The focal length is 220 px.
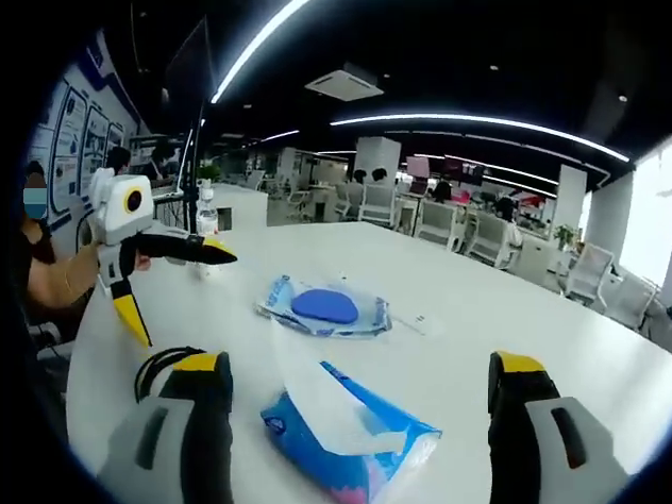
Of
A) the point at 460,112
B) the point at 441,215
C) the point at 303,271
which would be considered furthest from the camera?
the point at 460,112

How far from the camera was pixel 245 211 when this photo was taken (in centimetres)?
200.1

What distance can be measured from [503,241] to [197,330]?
2752 millimetres

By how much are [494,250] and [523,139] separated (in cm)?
293.7

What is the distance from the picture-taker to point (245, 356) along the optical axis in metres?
0.254

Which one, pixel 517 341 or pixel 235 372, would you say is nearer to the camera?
pixel 235 372

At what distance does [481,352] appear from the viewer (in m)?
0.288

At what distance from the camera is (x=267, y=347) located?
0.278 m

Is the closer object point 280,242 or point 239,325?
point 239,325

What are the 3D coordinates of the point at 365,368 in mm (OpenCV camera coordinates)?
(36, 149, 262)

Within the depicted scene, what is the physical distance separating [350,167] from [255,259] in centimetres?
486.5

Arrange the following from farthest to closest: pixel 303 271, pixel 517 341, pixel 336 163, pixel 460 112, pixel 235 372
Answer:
pixel 336 163
pixel 460 112
pixel 303 271
pixel 517 341
pixel 235 372

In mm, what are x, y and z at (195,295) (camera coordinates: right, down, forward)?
(-269, 78, 365)

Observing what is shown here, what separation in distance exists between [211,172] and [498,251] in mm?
3778

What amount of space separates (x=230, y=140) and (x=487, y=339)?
19.167 ft

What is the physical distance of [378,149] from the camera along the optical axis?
416.9cm

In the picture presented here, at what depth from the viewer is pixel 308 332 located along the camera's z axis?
1.048 ft

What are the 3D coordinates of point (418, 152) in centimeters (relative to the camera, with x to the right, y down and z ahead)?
(182.5, -227.3, 454.6)

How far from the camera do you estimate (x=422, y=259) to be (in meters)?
0.723

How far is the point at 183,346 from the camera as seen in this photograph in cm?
24.1

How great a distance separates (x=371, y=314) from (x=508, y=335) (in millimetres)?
286

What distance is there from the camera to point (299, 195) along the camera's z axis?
168.95 inches
